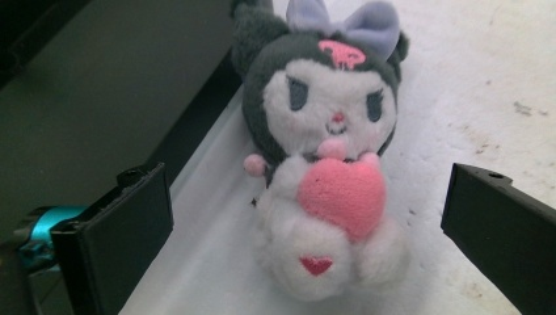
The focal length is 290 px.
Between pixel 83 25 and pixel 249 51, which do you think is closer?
pixel 249 51

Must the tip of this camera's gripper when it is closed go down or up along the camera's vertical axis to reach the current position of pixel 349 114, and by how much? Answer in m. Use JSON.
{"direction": "up", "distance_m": 0.022}

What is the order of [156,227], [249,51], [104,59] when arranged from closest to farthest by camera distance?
1. [156,227]
2. [249,51]
3. [104,59]

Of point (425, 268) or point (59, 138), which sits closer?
point (425, 268)

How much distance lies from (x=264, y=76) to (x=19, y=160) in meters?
0.15

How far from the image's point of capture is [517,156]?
14.0 centimetres

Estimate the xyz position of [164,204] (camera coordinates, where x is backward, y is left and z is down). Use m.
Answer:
(-0.092, 0.037, 0.015)

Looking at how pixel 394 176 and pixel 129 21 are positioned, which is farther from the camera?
pixel 129 21

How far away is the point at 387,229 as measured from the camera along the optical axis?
0.09m

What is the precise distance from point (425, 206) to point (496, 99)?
73 millimetres

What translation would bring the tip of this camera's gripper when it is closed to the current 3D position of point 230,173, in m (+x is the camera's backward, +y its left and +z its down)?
(-0.035, 0.035, 0.001)

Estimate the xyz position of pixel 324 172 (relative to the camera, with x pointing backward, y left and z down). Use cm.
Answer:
(-8.7, -1.4, 0.5)

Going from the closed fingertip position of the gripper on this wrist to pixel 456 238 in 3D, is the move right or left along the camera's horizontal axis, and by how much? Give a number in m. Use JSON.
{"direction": "right", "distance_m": 0.046}

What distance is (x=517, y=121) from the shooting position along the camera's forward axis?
0.478 ft

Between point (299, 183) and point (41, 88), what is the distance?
18.4cm

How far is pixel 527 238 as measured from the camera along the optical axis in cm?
6.5

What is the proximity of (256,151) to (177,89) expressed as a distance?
62 millimetres

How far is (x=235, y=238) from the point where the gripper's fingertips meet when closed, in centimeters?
5.0

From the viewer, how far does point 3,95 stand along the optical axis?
0.18 metres

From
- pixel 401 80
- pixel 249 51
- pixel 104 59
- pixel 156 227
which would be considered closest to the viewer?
pixel 156 227

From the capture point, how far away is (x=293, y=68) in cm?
10.2

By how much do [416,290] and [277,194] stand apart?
81 mm

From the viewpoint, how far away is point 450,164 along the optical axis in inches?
5.56

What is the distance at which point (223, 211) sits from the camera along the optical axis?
0.468 feet

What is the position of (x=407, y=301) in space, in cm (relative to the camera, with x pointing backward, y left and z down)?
(-12.3, -5.6, 6.3)

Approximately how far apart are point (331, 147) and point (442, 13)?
0.463ft

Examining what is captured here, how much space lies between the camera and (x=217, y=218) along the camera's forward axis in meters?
0.14
